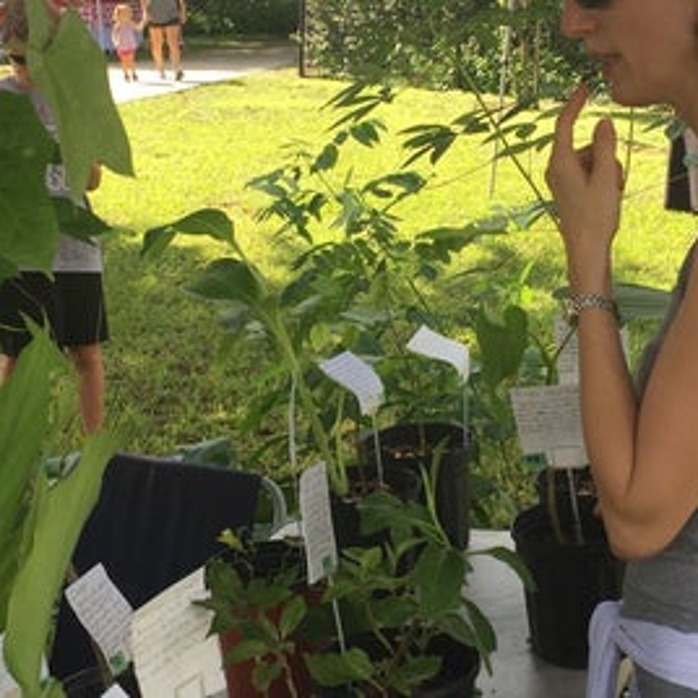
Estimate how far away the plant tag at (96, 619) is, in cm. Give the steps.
Edges: (75, 578), (129, 668)
Real size ≈ 8.6 cm
Size in pixels = √((129 - 75)² + (668 - 578)²) = 105 px
Focal length ≈ 1380 px
Distance from the camera = focal length · real size / size in pixels = 1380 · 8.6 / 105 = 113.0 cm
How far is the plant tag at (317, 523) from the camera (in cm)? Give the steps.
Edges: (309, 466), (322, 580)
Real size ≈ 11.3 cm
Size in pixels = √((322 - 309)² + (580 - 466)²) = 115 px
Distance from the camera = focal length · real size / size in pixels = 1380 · 11.3 / 115 = 135.6 cm
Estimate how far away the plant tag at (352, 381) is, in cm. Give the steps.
Edges: (325, 359), (375, 414)
Real size ≈ 8.8 cm
Size in pixels = √((375 - 325)² + (414 - 359)²) = 74 px
Distance from the camera = focal length · real size / size in pixels = 1380 · 8.8 / 74 = 164.1 cm
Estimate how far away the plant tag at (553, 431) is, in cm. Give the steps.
Edges: (552, 384), (552, 468)
Real size ≈ 9.4 cm
Size in pixels = 468 - 384 = 84 px
Distance from the camera = focal length · real size / size in pixels = 1380 · 9.4 / 84 = 154.4 cm
